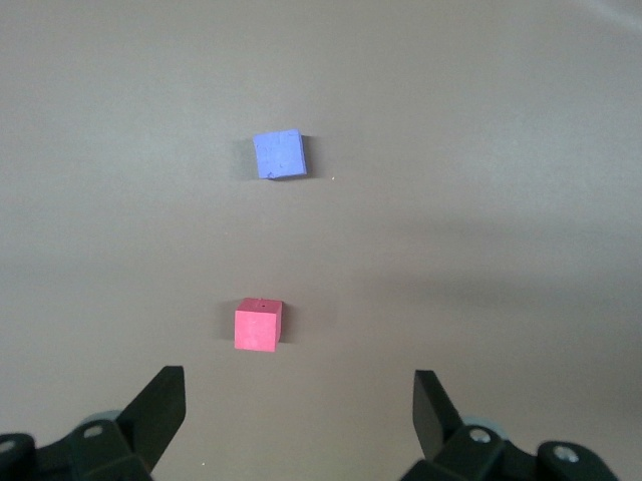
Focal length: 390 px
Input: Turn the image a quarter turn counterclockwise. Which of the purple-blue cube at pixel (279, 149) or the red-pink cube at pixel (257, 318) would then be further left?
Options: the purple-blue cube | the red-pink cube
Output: the purple-blue cube
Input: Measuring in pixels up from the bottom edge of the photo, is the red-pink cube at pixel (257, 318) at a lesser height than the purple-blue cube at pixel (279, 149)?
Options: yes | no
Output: yes
